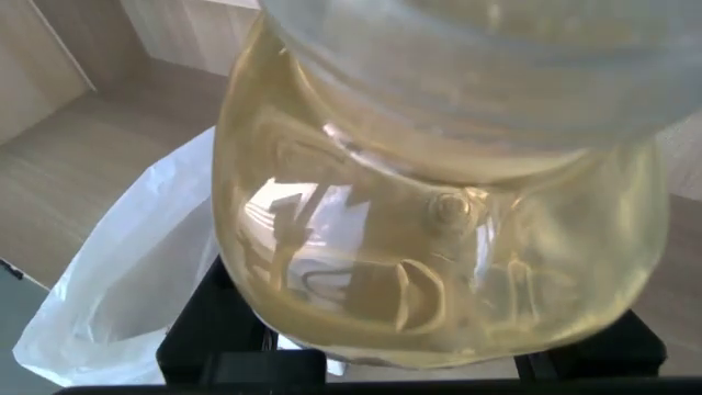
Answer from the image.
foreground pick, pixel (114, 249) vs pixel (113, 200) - Pixel (114, 249)
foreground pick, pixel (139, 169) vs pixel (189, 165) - Pixel (189, 165)
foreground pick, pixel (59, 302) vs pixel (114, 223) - Pixel (59, 302)
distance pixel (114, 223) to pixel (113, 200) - 11.9 cm
